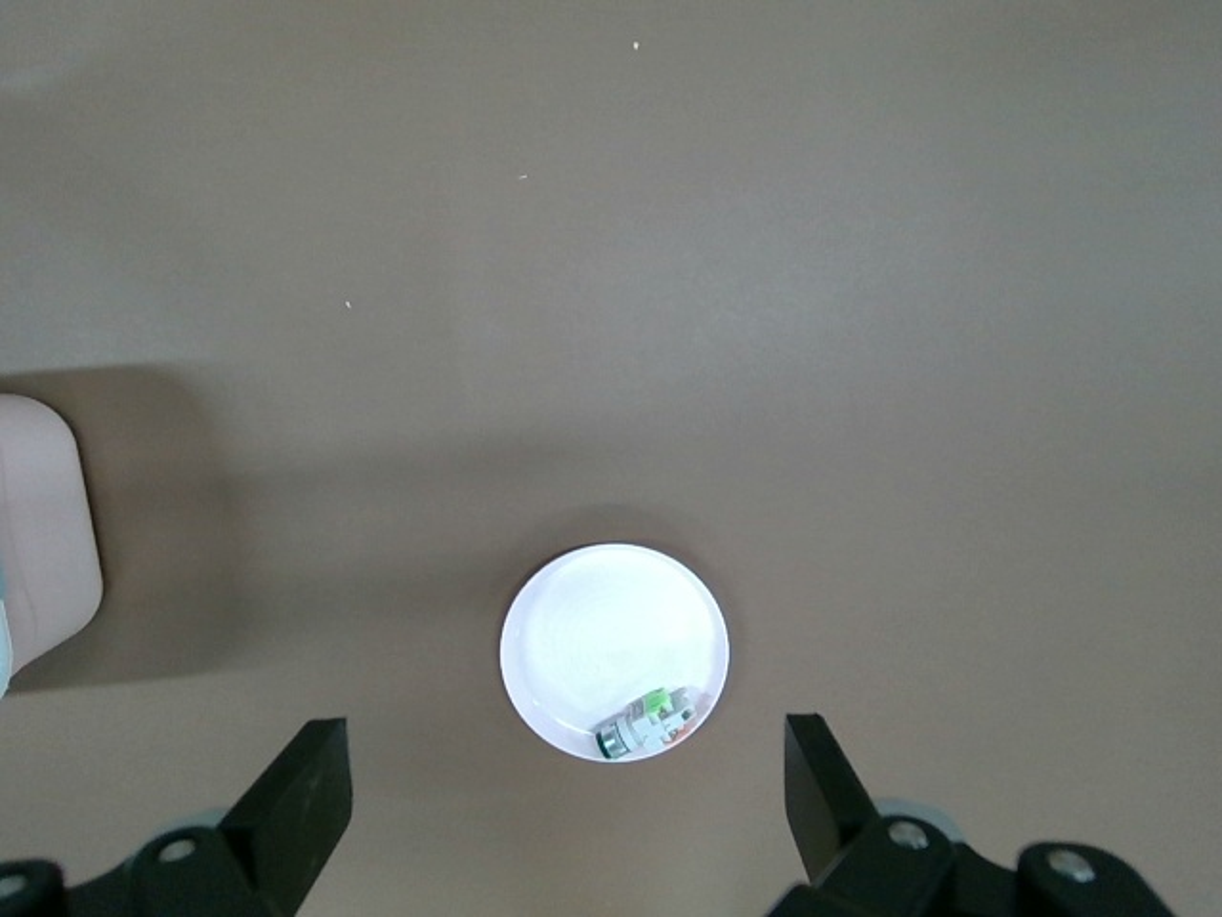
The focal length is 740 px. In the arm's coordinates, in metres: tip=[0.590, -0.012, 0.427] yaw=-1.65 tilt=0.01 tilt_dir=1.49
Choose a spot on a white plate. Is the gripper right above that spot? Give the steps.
White plate: pixel (613, 621)
Going straight down, the gripper lands at: (603, 473)
Offset right in the image ~ 0.007 m
Offset up in the image ~ -0.121 m
Image right, in the arm's axes = (cos(yaw), sin(yaw)) = (cos(-1.65), sin(-1.65)) = (-0.079, -0.997)
Image up, in the arm's axes = (-sin(yaw), cos(yaw)) = (0.997, -0.079)
Move = offset right * image right + offset up * image up = 0.007 * (-0.079, -0.997) + (-0.121) * (0.997, -0.079) = (-0.121, 0.003) m
Goal = tip + move = (0.590, -0.012) + (-0.121, 0.003) = (0.469, -0.009) m
Distance to move = sqrt((-0.121)**2 + 0.003**2) = 0.121 m
Lined up (within 0.02 m)? 0.121 >= 0.02, so no
